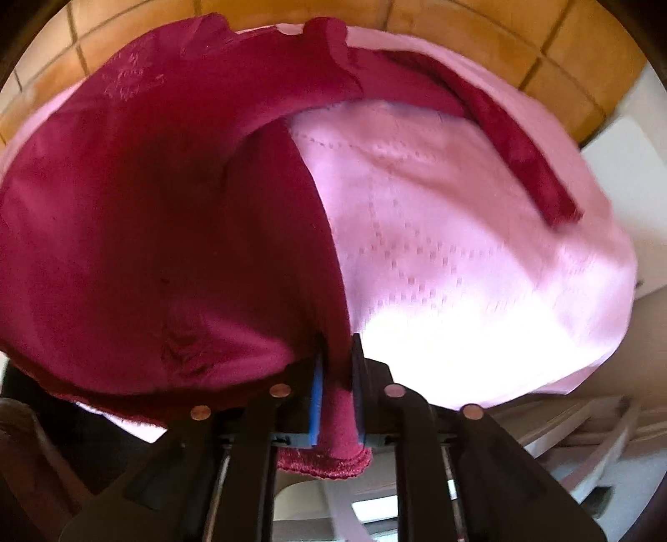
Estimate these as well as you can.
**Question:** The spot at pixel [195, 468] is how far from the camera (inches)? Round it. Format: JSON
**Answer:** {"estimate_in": 2}

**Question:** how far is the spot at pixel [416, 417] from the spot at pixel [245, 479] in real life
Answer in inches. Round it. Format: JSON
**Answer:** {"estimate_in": 2}

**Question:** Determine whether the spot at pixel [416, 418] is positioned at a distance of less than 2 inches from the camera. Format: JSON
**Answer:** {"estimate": false}

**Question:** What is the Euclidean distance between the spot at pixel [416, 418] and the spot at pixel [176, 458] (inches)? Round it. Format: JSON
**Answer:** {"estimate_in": 3}

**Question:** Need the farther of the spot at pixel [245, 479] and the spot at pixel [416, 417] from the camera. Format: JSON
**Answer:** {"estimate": "spot at pixel [416, 417]"}

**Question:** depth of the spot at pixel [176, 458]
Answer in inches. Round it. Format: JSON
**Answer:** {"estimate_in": 2}

